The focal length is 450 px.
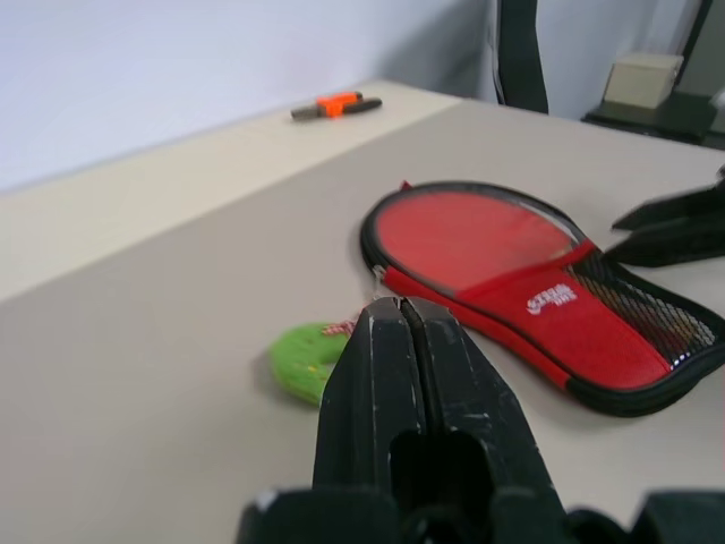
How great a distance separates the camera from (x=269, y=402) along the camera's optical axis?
0.793ft

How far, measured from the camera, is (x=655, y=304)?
29.4 centimetres

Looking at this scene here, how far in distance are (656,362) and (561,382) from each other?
59mm

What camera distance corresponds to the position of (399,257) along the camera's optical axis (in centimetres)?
34.1

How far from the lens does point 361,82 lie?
31.44 inches

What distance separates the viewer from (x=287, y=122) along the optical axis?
0.651 meters

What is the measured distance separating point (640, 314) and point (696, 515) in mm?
278

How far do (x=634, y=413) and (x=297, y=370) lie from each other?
0.185m

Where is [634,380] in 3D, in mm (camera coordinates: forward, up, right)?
(245, -58, 152)

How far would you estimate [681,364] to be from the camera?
25.6cm

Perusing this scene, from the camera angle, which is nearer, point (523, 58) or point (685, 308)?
point (685, 308)

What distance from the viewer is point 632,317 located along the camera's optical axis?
0.285 meters

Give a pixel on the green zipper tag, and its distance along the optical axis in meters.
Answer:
[304,359], 0.253 meters

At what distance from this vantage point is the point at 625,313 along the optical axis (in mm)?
288

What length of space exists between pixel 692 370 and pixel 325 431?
0.895 feet

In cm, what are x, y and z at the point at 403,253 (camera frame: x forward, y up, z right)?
(34.6, 1.7, 3.3)

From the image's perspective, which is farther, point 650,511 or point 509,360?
point 509,360

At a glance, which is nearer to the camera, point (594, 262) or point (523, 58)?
point (594, 262)
